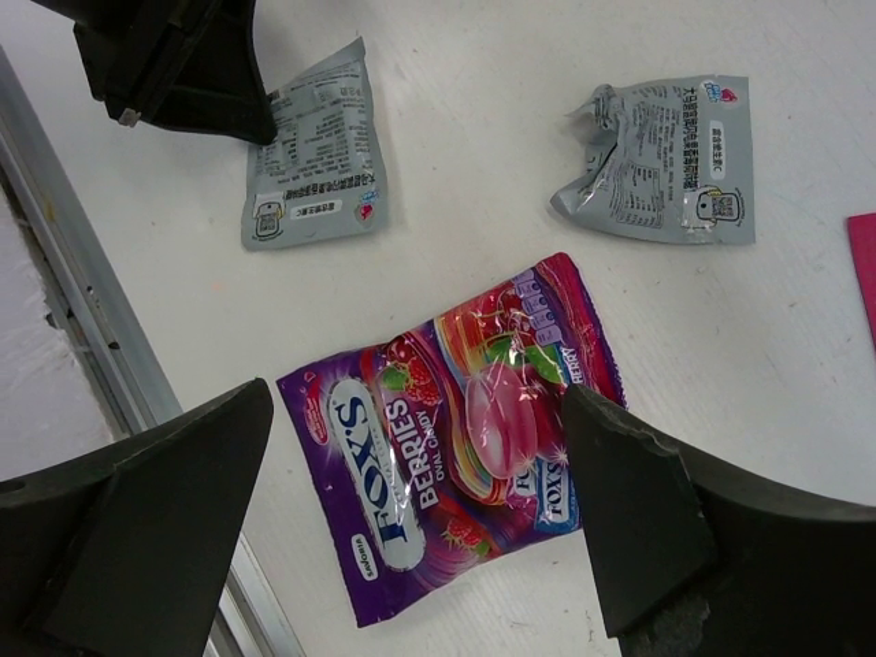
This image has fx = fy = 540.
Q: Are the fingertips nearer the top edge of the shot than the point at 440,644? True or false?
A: true
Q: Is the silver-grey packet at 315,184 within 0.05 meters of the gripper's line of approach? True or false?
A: false
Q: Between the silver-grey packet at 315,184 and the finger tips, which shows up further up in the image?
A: the silver-grey packet at 315,184
